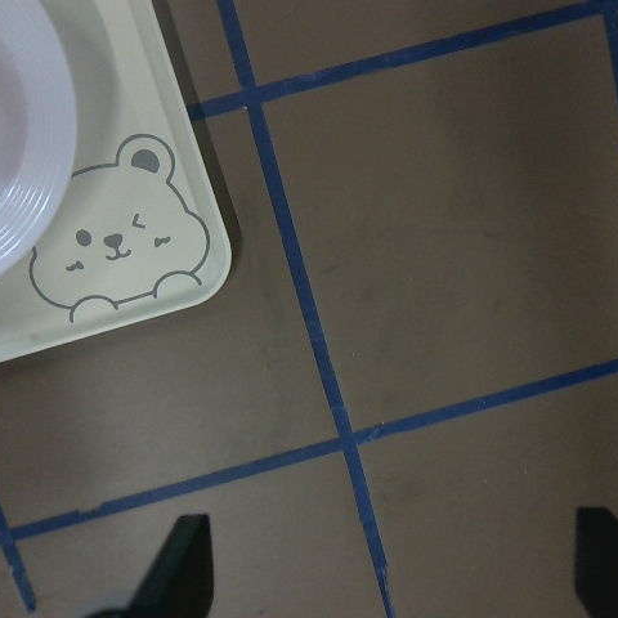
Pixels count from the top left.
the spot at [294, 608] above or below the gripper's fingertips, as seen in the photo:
Below
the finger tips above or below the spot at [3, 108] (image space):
Below
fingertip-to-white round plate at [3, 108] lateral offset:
Left by 21.9 centimeters
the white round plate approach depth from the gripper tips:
21.8 centimeters
